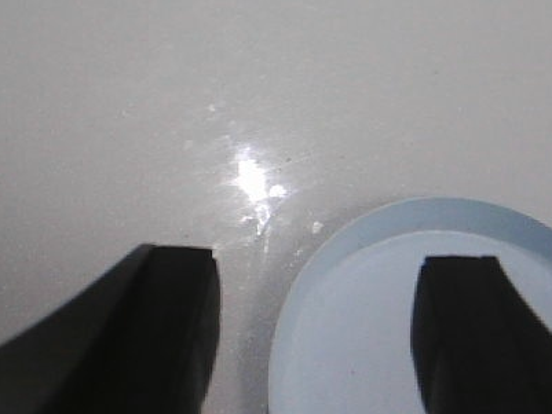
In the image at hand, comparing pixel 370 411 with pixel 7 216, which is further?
pixel 7 216

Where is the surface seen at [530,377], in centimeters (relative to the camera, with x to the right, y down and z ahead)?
(3.1, 2.1, 8.4)

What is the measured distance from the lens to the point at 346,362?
326 mm

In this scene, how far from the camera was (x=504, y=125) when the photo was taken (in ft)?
1.288

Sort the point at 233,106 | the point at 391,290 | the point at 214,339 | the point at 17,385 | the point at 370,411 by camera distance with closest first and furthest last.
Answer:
the point at 17,385 < the point at 214,339 < the point at 370,411 < the point at 391,290 < the point at 233,106

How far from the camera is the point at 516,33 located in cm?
42.6

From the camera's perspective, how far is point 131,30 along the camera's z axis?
0.414 metres

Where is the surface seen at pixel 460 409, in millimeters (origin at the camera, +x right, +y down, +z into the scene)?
(22, 24, 81)

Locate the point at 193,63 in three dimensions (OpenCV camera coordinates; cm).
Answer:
(-5.0, -8.6, 40.5)

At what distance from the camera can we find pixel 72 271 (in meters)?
0.344

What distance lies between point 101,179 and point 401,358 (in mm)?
180

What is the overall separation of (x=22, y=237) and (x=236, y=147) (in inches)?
4.59

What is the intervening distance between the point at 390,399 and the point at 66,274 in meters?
0.166

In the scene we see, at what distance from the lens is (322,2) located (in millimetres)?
432

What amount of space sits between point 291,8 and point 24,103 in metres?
0.170

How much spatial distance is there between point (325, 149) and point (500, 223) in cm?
10.4

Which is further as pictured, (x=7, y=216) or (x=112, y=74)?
(x=112, y=74)

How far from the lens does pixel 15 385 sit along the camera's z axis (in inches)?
3.05

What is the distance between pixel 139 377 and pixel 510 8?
0.419 metres

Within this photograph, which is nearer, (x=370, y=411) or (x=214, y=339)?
(x=214, y=339)

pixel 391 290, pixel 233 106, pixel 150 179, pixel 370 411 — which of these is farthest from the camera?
pixel 233 106

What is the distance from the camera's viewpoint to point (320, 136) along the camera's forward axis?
1.260 feet

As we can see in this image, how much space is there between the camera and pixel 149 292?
0.341ft
